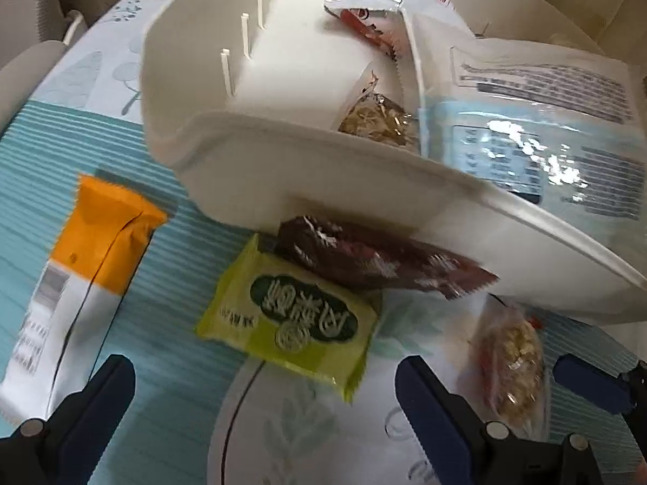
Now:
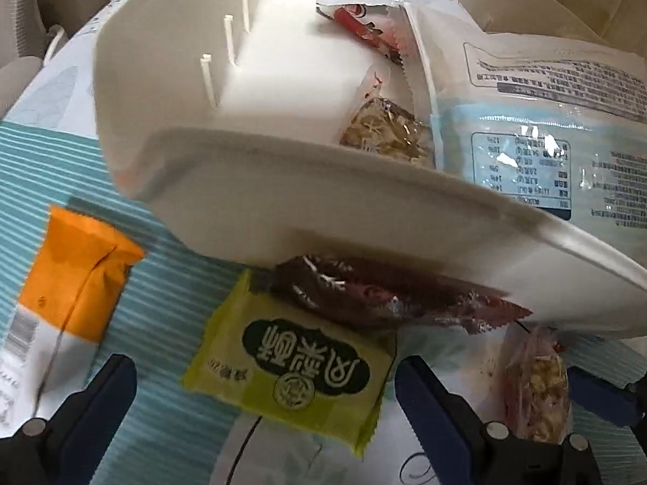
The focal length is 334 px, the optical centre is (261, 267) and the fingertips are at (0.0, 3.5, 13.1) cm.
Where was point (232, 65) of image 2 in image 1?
[247, 58]
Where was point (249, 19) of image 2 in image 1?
[262, 16]
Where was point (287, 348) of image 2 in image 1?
[288, 299]
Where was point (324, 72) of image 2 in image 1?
[328, 66]
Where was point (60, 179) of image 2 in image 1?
[87, 153]
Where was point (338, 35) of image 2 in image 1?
[343, 33]
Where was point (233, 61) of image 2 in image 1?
[248, 55]
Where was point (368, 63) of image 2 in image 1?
[367, 61]
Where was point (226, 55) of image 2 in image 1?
[242, 49]
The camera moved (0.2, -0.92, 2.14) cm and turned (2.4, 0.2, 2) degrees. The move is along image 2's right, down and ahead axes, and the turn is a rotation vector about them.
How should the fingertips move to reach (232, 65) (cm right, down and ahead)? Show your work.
Same point in image 1: (247, 58)
Lens distortion: too large to triangulate
Depth by eye ≈ 15.8 cm
Right of the camera ≈ -1.6 cm
Down from the camera ≈ -11.1 cm
From the fingertips = (right, down, depth) − fingertips = (-1.6, -11.1, 15.8) − (0.0, 3.5, 13.1) = (-1.6, -14.6, 2.7) cm
Between the fingers? no
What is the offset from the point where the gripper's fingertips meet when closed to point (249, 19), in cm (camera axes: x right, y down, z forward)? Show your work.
Same point in image 1: (262, 16)
Lens distortion: too large to triangulate
Depth by eye ≈ 16.0 cm
Right of the camera ≈ -0.8 cm
Down from the camera ≈ -15.0 cm
From the fingertips = (right, down, depth) − fingertips = (-0.8, -15.0, 16.0) − (0.0, 3.5, 13.1) = (-0.8, -18.5, 2.9) cm
Between the fingers? no
